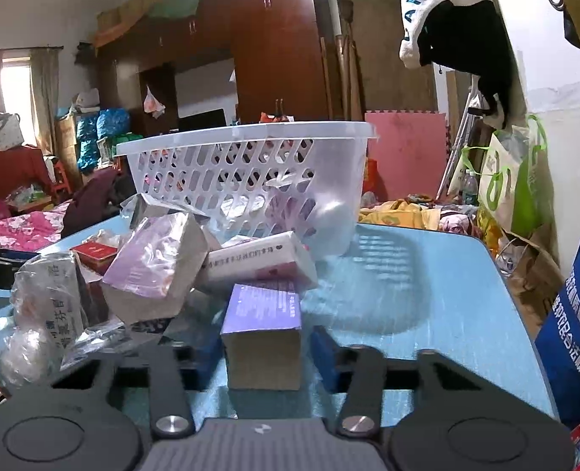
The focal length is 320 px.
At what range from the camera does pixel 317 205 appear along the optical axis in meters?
0.282

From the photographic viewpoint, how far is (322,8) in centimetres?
222.5

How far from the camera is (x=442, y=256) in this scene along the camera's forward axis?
308 mm

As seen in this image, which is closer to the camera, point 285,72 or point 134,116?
point 285,72

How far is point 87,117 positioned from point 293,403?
3.885m

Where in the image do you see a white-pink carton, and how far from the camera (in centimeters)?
(258, 261), 18.4 centimeters

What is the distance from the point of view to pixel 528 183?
0.747 m

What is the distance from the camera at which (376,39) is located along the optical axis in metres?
2.434

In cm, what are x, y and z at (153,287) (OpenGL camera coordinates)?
(-6.5, -2.4, -14.0)

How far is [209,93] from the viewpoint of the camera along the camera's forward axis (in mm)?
3127

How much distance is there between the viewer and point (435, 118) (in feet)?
7.980

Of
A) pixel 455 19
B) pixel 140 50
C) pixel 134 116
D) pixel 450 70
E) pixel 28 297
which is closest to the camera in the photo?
pixel 28 297

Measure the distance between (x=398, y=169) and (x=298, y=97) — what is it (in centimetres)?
105.9

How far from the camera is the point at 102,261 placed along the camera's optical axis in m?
0.208

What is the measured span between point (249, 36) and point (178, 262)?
2.800m

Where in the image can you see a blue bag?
[578,325]

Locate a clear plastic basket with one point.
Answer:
(246, 175)

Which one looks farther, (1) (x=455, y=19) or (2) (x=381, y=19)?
(2) (x=381, y=19)

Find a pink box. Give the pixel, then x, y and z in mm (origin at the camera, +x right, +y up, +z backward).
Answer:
(157, 270), at (-66, -17, -149)

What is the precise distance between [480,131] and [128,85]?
339.6 centimetres

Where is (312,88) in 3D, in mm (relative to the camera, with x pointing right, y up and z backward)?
(190, 1168, -2331)
